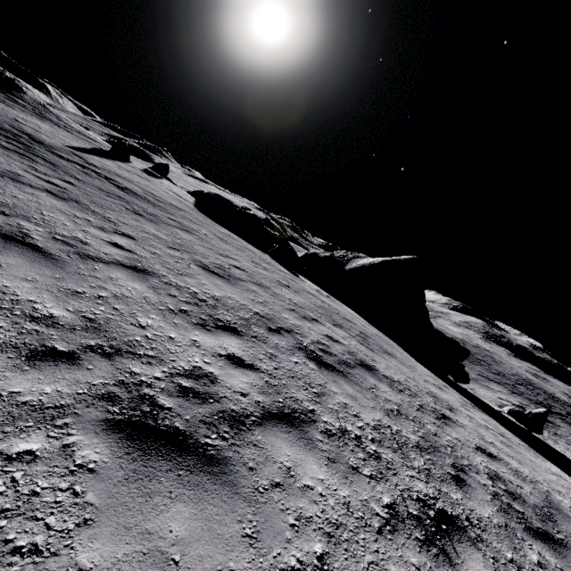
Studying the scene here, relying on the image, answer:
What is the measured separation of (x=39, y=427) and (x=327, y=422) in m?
3.33

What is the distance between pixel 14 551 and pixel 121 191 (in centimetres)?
1297

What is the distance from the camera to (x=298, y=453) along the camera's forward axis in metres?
3.29

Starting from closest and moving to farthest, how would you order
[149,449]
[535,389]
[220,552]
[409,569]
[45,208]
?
[220,552]
[149,449]
[409,569]
[45,208]
[535,389]

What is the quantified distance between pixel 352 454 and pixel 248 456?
64.1 inches

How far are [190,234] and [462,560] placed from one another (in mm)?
10911

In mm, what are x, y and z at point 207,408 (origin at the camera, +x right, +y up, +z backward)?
(-881, -1385, -3223)

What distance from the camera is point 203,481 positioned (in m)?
2.43

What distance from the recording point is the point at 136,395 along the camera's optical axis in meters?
2.90

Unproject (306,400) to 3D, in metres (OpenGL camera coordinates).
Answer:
(0.33, -1.79, -4.45)

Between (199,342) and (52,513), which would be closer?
(52,513)

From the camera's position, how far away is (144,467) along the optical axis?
90.5 inches

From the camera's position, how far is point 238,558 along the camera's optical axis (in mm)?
2041

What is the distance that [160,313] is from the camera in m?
4.63

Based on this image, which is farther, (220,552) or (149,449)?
(149,449)

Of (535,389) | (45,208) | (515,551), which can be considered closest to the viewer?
(515,551)

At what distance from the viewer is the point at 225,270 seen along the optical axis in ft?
29.1

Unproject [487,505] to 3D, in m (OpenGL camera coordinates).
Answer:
(3.03, -3.29, -4.28)

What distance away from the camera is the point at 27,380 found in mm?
2486

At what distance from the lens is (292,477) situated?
292 centimetres

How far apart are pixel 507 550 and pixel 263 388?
3.62m

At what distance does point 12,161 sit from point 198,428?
33.9 ft
